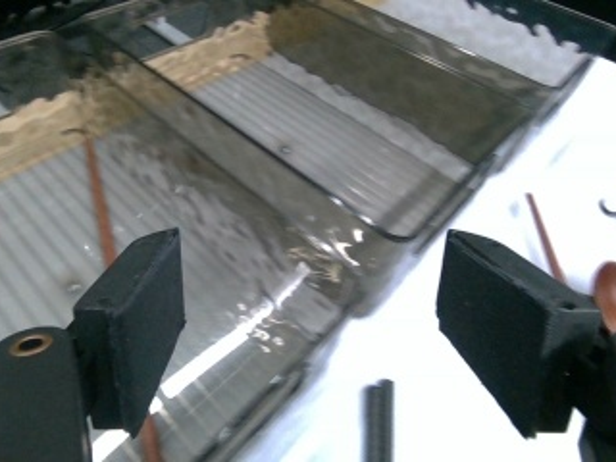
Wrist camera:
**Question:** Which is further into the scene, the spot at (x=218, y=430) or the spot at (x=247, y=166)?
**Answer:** spot at (x=247, y=166)

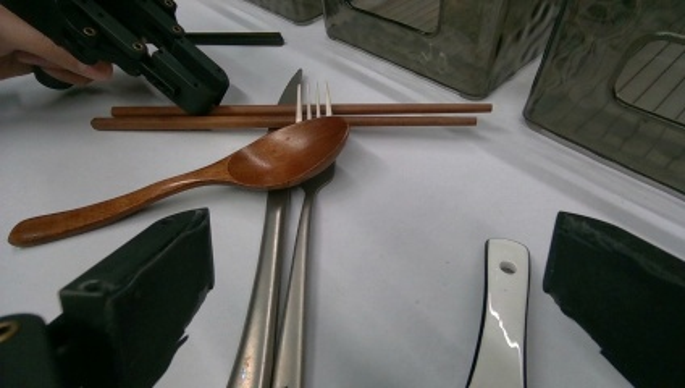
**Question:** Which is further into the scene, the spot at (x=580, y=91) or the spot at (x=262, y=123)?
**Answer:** spot at (x=262, y=123)

